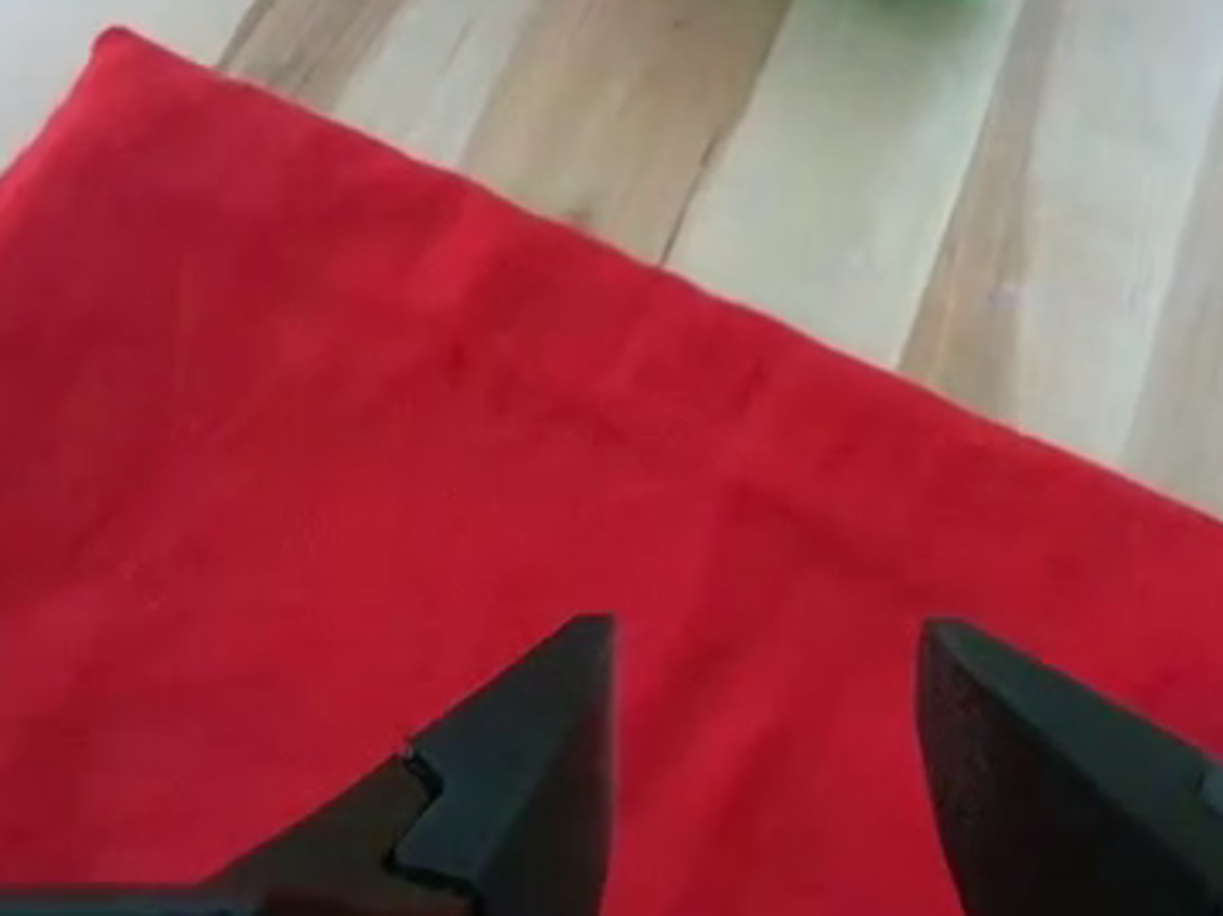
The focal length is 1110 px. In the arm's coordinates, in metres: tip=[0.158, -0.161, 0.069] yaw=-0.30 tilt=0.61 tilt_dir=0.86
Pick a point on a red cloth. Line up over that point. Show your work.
Red cloth: pixel (270, 423)
Spot straight below the gripper: (612, 679)
Gap right in the image ≈ -0.055 m
Gap up in the image ≈ 0.040 m
Image right, in the arm's axes = (cos(yaw), sin(yaw)) = (cos(-0.30), sin(-0.30)) = (0.955, -0.296)
Image up, in the arm's axes = (-sin(yaw), cos(yaw)) = (0.296, 0.955)
Move = gap right × image right + gap up × image up = -0.055 × (0.955, -0.296) + 0.040 × (0.296, 0.955) = (-0.041, 0.054) m
New position = tip + move = (0.158, -0.161) + (-0.041, 0.054) = (0.117, -0.107) m
Distance to move = √((-0.041)² + 0.054²) = 0.068 m
Lined up already (within 0.02 m)? 0.068 ≥ 0.02, so no
